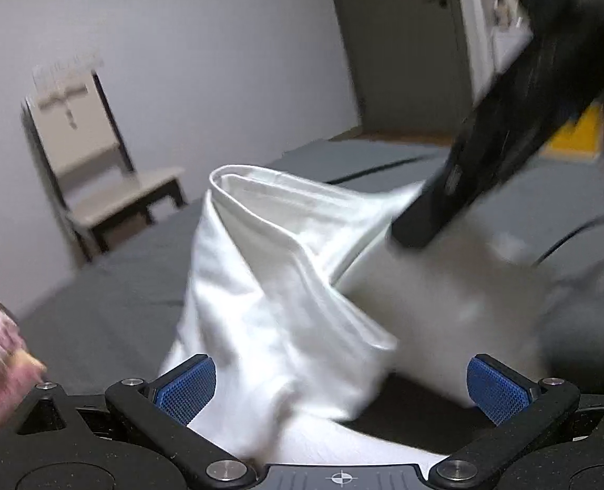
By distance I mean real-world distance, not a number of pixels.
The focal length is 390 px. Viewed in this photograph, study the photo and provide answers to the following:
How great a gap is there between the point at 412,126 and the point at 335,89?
1.777 feet

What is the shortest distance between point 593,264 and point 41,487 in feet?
1.43

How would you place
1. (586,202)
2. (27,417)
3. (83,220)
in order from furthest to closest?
(83,220) > (586,202) > (27,417)

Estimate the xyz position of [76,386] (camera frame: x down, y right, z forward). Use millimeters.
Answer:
(141, -236, 340)

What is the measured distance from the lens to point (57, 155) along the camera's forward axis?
1.32 metres

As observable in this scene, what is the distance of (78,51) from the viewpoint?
1.35 meters

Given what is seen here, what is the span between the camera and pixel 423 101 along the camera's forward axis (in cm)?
222.6

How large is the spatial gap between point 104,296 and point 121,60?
1.44 meters

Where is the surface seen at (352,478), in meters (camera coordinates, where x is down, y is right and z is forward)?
(0.040, 0.008, 0.059)

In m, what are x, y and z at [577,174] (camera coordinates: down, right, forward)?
(-0.118, 0.429, 0.504)

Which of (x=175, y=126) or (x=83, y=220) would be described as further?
(x=175, y=126)

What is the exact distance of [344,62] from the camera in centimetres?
237.0

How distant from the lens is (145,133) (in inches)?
65.02

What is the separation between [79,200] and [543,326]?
5.248 feet

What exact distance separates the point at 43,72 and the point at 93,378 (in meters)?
1.52

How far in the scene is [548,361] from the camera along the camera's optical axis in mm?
242

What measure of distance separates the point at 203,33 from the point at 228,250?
6.138 ft

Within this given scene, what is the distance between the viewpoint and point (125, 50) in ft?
4.90

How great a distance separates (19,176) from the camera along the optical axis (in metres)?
1.29

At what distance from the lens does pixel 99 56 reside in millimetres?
1417

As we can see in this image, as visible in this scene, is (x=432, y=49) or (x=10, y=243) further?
(x=432, y=49)

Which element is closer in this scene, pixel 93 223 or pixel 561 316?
pixel 561 316

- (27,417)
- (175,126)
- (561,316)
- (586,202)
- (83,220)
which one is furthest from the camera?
(175,126)
